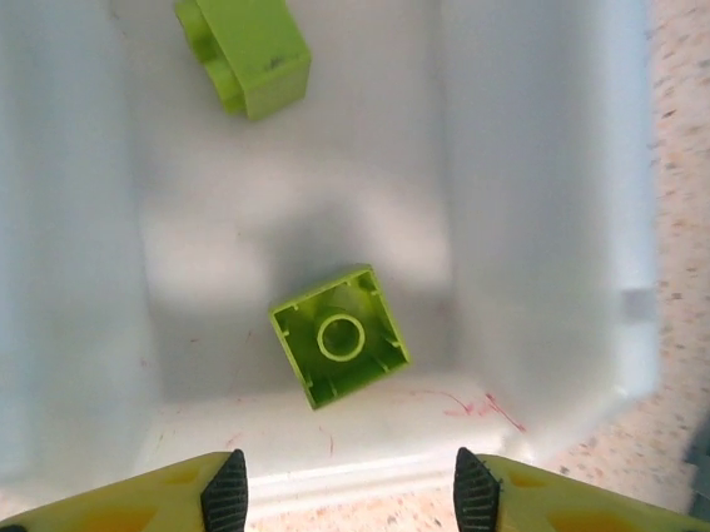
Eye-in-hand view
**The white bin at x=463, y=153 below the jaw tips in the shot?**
No.

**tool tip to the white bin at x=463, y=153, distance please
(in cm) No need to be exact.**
11 centimeters, roughly.

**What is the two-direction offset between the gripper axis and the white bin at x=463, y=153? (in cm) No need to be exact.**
Move 4 centimeters right and 4 centimeters up.

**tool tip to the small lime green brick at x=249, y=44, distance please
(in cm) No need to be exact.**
10 centimeters, roughly.

